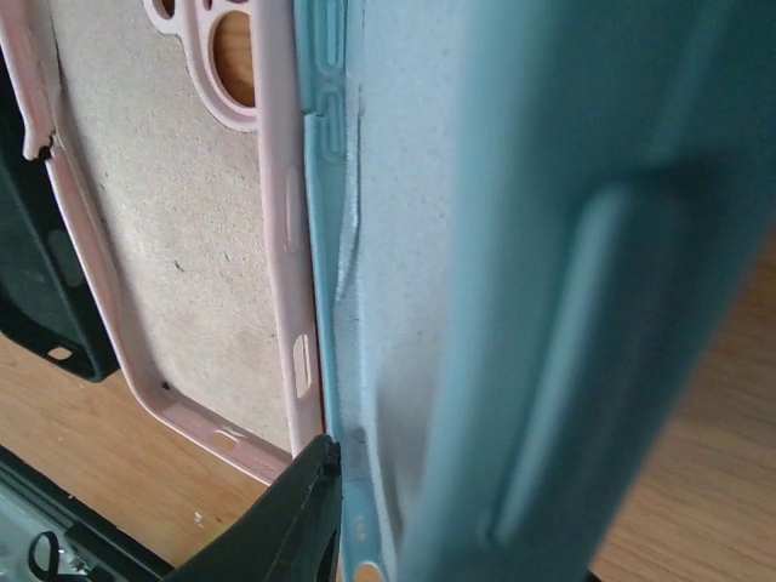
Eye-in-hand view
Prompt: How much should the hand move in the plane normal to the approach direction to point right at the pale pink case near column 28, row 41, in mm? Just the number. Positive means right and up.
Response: -86, 73

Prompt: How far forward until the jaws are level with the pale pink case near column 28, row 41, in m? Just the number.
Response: 0.052

